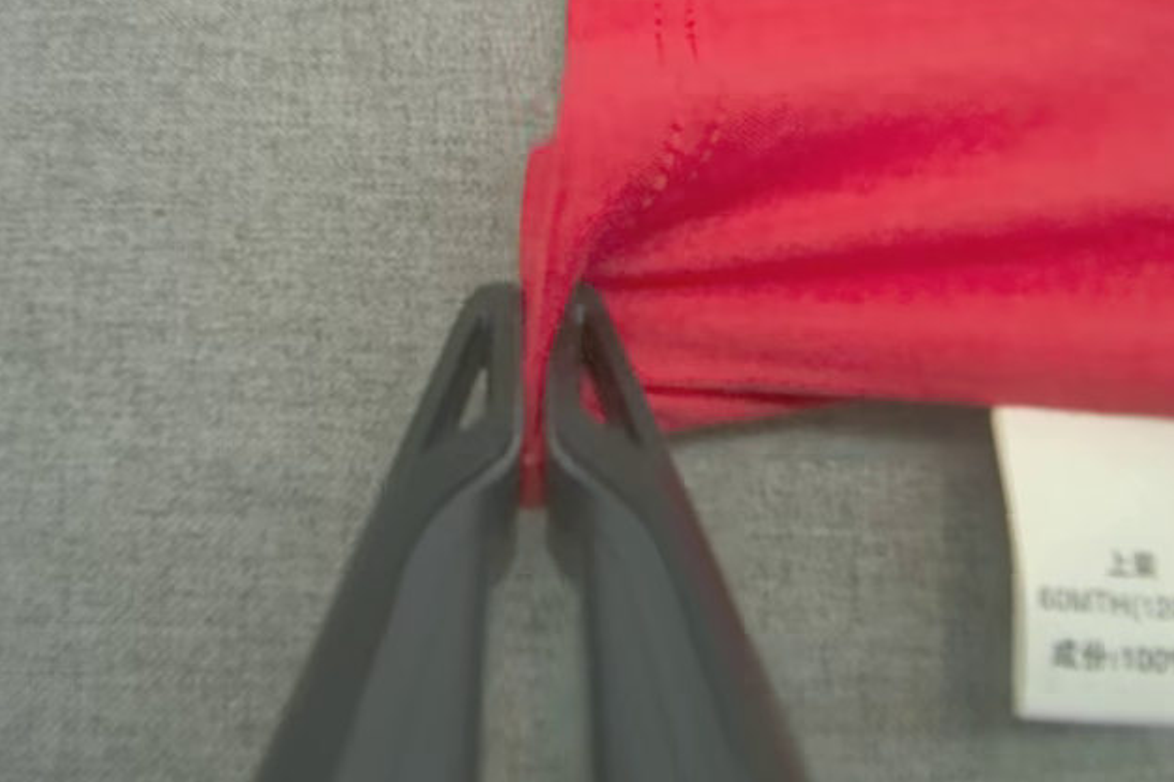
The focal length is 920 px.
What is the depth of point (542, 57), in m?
0.133
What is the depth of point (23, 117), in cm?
12.8
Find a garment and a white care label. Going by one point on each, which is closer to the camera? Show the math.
Garment: at (1133, 79), depth ≈ 13.1 cm
White care label: at (1133, 629), depth ≈ 9.8 cm
Depths: 9.8 < 13.1
Closer: white care label
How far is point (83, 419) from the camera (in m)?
0.111
